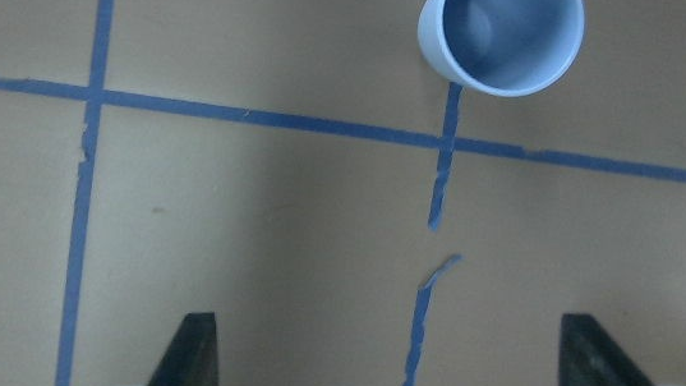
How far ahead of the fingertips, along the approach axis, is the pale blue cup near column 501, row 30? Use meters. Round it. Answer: 0.26 m.
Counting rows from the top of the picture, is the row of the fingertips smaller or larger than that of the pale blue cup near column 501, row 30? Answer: Larger.
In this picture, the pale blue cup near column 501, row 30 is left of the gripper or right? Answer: Right.
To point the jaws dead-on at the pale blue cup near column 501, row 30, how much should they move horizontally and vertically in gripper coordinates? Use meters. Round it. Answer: Right by 0.10 m, then up by 0.09 m.
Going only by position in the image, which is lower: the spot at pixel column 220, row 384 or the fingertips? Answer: The spot at pixel column 220, row 384.
